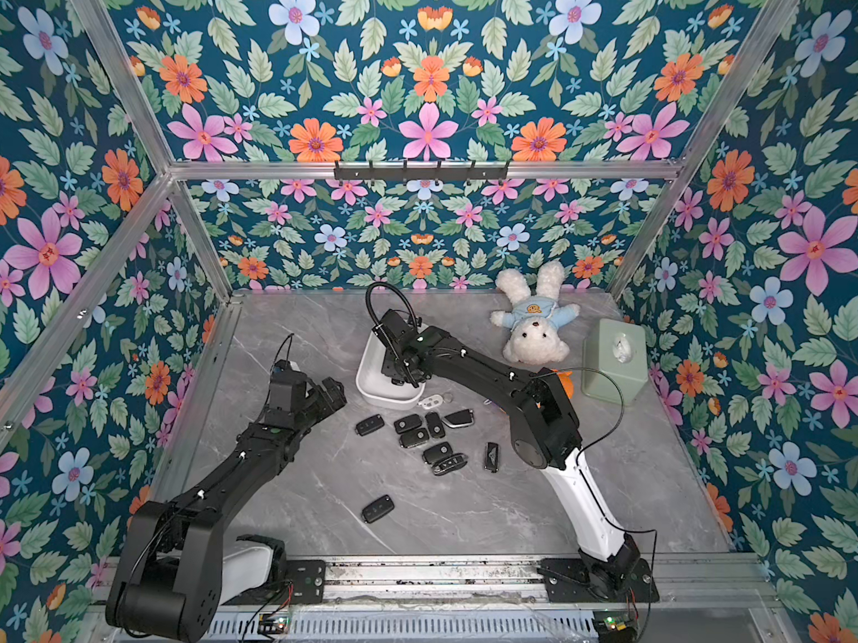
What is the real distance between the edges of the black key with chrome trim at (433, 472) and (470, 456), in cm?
8.8
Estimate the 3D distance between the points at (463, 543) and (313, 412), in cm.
39.3
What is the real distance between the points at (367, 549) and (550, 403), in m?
0.468
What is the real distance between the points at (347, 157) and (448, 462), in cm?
72.5
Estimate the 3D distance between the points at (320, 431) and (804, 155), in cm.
104.8
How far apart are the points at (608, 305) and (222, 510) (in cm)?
112.9
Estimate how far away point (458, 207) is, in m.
1.048
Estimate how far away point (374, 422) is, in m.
0.951
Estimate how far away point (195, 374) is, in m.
1.103
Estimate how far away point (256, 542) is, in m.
0.658
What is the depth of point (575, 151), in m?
0.933
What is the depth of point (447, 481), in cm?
87.5
